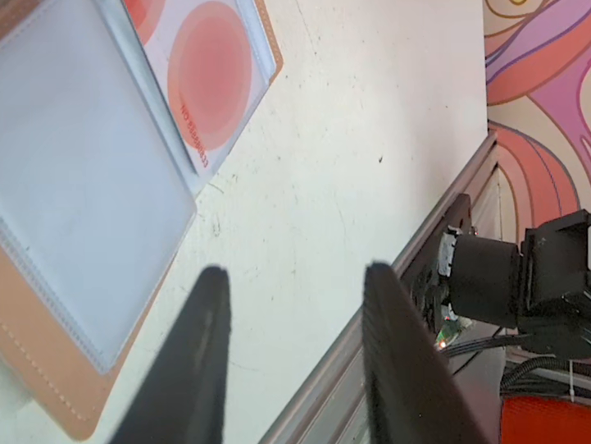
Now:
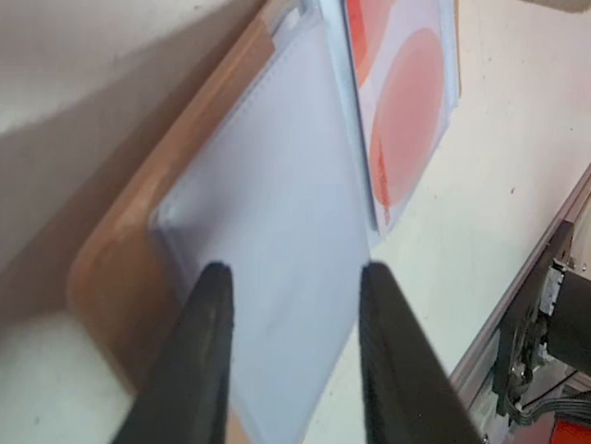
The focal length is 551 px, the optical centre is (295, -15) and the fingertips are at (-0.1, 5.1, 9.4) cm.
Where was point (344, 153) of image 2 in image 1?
[137, 98]
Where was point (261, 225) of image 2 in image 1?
[47, 144]
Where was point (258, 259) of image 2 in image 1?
[45, 170]
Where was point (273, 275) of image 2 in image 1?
[65, 184]
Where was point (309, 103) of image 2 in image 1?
[83, 53]
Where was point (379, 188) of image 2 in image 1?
[189, 133]
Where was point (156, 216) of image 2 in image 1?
out of view
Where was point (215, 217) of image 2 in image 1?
out of view
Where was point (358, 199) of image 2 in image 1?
[164, 140]
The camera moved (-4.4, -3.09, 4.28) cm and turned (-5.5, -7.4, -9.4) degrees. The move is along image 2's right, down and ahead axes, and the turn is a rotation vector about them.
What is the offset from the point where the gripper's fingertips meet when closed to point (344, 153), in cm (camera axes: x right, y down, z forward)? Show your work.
Match in image 1: (137, 98)
Lens distortion: small
With the camera's turn undone = (137, 98) rotated by (5.5, 7.4, 9.4) degrees = (202, 21)
Disparity in x = 202 - 344 = -142 px
Pixels from centre = 202 - 295 = -93 px
Depth = (focal length × move right - pixels from centre × move ahead) / disparity = (551 × (-4.4) - (-93) × 4.28) / (-142) = (-2424.4 - (-398.04)) / (-142) = -2026.36 / (-142) = 14.3 cm
Right of the camera ≈ 1.3 cm
Down from the camera ≈ 4.0 cm
Offset = (right, down, depth) - fingertips = (1.3, 4.0, 14.3) - (-0.1, 5.1, 9.4) = (1.4, -1.1, 4.9) cm
Would the fingertips close on that exact spot? no
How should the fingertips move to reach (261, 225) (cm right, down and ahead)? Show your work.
Match in image 1: (47, 144)
Lens distortion: small
With the camera's turn undone = (47, 144) rotated by (5.5, 7.4, 9.4) degrees = (115, 48)
Disparity in y = 48 - 225 = -177 px
Pixels from centre = 48 - (-15) = 63 px
Depth = (focal length × move down - pixels from centre × move ahead) / disparity = (551 × (-3.09) - 63 × 4.28) / (-177) = (-1702.59 - 269.64) / (-177) = -1972.23 / (-177) = 11.1 cm
Right of the camera ≈ -0.7 cm
Down from the camera ≈ 4.5 cm
Offset = (right, down, depth) - fingertips = (-0.7, 4.5, 11.1) - (-0.1, 5.1, 9.4) = (-0.6, -0.6, 1.7) cm
Would the fingertips close on that exact spot? no
